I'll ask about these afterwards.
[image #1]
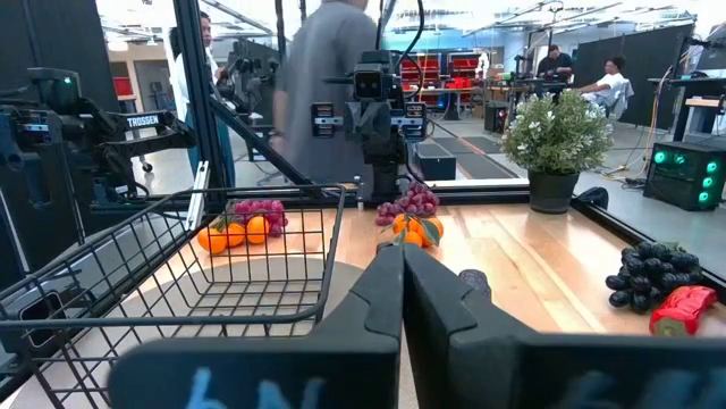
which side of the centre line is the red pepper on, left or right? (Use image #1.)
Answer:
right
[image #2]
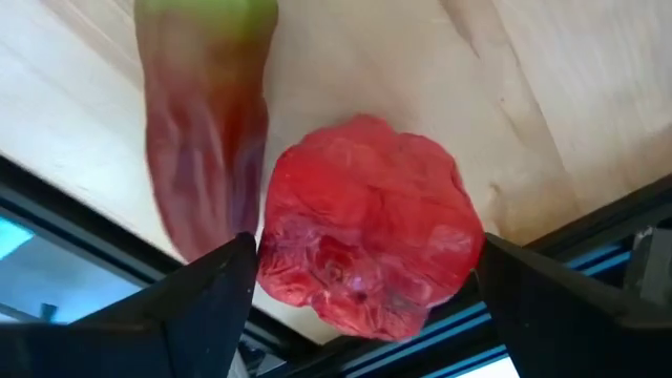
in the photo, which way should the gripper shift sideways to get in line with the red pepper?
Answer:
left
